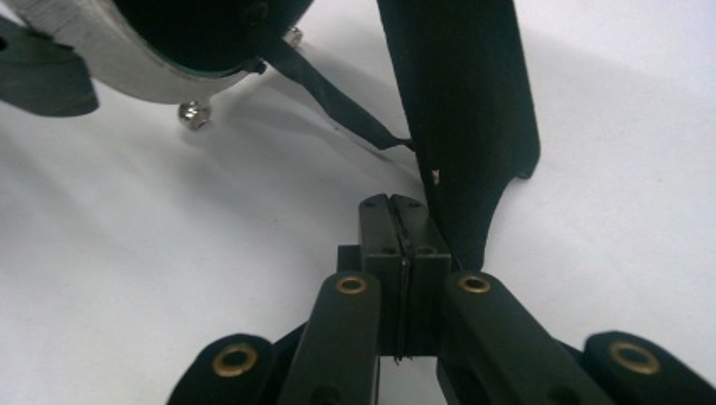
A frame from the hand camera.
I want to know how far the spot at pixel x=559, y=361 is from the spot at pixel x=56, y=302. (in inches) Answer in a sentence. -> The real-world distance between the spot at pixel x=559, y=361 and the spot at pixel x=56, y=302 is approximately 5.1 inches.
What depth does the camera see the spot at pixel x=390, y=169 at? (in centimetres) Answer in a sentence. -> The spot at pixel x=390, y=169 has a depth from the camera of 13.4 centimetres.
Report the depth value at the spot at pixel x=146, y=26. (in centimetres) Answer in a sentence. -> Along the camera's viewing axis, the spot at pixel x=146, y=26 is 8.2 centimetres out.
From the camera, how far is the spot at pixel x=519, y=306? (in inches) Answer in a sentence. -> The estimated depth of the spot at pixel x=519, y=306 from the camera is 2.4 inches.
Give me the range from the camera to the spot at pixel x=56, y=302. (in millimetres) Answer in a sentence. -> The estimated depth of the spot at pixel x=56, y=302 from the camera is 107 millimetres.
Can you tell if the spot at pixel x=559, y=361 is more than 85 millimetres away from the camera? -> No
